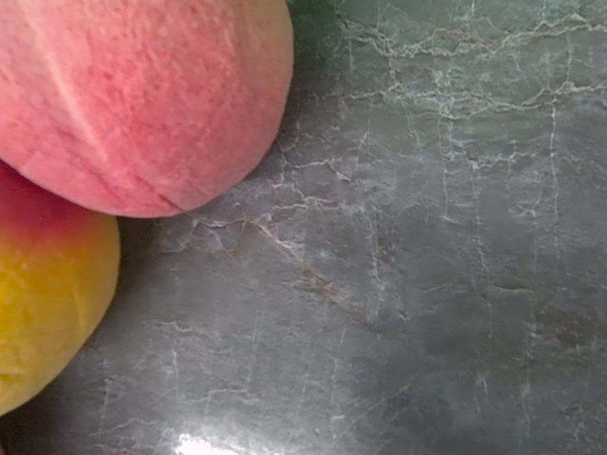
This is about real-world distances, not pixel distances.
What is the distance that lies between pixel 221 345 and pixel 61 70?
0.270 ft

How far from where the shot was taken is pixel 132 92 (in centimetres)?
10.5

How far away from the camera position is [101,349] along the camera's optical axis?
172 mm

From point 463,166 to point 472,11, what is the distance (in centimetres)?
4.5

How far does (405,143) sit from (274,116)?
0.04m

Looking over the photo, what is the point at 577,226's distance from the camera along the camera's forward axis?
0.12 metres

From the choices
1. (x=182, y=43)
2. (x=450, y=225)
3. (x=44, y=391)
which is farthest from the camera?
(x=44, y=391)

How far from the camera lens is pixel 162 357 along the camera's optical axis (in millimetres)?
163

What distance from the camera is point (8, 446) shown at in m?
0.18

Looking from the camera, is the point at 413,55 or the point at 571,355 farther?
the point at 413,55

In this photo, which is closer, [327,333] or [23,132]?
[23,132]

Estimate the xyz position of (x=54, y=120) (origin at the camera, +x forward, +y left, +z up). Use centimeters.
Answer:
(10.9, 4.6, 1.9)

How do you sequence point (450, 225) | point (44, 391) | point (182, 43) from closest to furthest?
point (182, 43) < point (450, 225) < point (44, 391)

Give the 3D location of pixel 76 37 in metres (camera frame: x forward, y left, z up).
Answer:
(0.103, 0.040, 0.033)

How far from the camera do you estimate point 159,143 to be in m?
0.11

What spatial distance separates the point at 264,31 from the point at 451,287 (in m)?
0.08

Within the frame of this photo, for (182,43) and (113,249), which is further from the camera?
(113,249)

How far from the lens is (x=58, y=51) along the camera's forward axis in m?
0.10

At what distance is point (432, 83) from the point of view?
14.0 centimetres

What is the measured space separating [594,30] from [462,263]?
7.5cm

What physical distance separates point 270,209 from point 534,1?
10.0 cm

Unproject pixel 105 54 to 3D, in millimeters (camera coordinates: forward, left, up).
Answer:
(103, 35, 30)

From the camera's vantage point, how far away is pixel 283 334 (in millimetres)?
148
